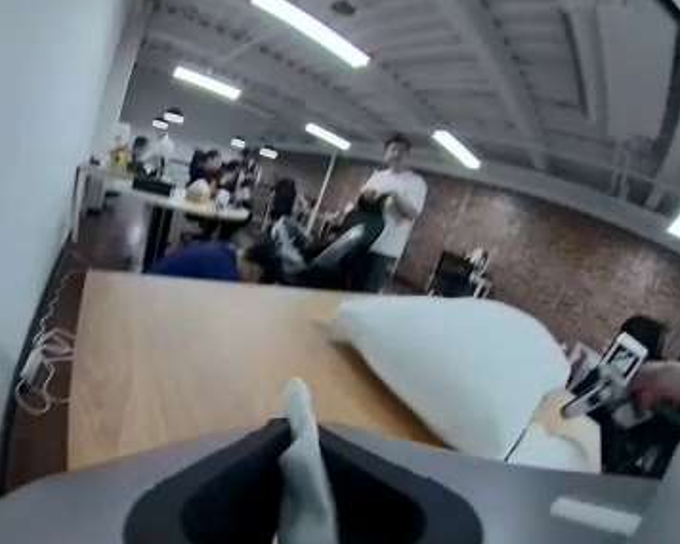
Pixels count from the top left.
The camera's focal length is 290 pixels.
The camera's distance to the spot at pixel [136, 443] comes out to 200 millimeters.
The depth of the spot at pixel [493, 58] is 2158 millimeters.
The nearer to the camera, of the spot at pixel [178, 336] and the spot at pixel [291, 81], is the spot at pixel [178, 336].
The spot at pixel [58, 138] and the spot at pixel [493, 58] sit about 3336 millimeters from each other.
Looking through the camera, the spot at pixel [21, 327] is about 788 millimeters away.
